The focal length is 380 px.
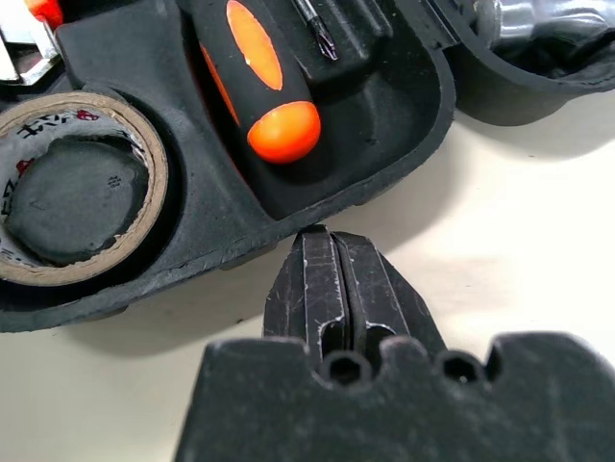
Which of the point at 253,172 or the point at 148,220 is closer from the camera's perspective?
the point at 148,220

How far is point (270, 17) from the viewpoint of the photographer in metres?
0.118

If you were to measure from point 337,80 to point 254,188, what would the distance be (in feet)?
0.152

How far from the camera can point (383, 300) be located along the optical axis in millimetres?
69

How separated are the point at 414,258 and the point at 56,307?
0.095 m

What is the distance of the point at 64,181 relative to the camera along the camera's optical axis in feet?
0.358

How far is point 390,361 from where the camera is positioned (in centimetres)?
5.3

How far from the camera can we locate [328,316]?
0.065 metres

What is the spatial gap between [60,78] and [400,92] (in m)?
0.108

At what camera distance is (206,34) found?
11.8cm

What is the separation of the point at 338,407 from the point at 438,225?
0.086 meters

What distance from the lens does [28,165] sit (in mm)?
109

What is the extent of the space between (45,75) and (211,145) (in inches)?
2.31

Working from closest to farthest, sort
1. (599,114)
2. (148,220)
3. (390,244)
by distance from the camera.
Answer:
(148,220)
(390,244)
(599,114)

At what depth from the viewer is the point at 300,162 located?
0.421 ft

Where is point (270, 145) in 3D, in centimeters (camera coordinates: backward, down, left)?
(-11.1, -2.4, 1.0)

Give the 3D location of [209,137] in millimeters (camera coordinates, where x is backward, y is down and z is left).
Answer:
(-109, -26, 27)

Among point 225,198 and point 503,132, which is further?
point 503,132

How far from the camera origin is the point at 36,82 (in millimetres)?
115

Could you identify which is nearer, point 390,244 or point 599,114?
point 390,244

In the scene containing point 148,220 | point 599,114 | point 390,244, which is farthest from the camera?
point 599,114

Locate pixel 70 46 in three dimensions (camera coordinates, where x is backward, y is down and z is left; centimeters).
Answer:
(-11.6, -5.6, 7.2)
